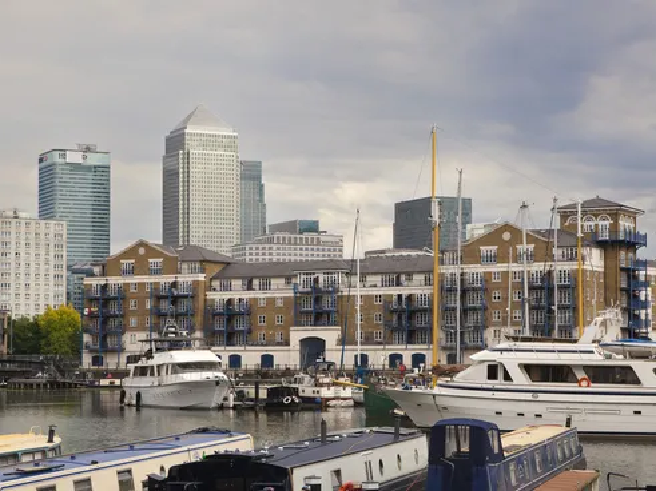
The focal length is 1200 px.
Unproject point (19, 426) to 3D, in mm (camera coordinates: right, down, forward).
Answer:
(-19163, 11244, 75068)

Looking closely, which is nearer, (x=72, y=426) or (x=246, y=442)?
(x=246, y=442)

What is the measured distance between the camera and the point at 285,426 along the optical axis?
75.4 meters

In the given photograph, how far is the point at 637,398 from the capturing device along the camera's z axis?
6191 centimetres

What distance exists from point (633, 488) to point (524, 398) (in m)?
27.4

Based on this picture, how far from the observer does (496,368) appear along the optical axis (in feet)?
209

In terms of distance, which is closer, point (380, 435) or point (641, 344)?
point (380, 435)

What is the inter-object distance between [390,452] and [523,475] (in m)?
4.36

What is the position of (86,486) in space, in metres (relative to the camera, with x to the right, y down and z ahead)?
(-6.00, 5.99, 29.98)

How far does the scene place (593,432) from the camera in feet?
204

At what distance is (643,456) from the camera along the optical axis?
5534 cm

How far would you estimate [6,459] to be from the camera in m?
36.4

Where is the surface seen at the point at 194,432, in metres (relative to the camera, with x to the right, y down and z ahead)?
(-4.35, 6.11, 39.23)

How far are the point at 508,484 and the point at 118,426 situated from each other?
50.5 meters

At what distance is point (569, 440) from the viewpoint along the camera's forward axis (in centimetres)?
4022

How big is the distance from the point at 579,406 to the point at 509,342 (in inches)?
198

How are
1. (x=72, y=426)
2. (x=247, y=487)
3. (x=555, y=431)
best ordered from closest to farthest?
(x=247, y=487), (x=555, y=431), (x=72, y=426)

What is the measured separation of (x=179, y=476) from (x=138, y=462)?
458 centimetres

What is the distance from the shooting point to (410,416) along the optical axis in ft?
219

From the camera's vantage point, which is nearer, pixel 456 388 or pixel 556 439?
pixel 556 439

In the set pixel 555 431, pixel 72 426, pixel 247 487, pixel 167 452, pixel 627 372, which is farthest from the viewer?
pixel 72 426

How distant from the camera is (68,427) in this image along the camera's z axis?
74.1m

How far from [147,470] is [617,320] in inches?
1686
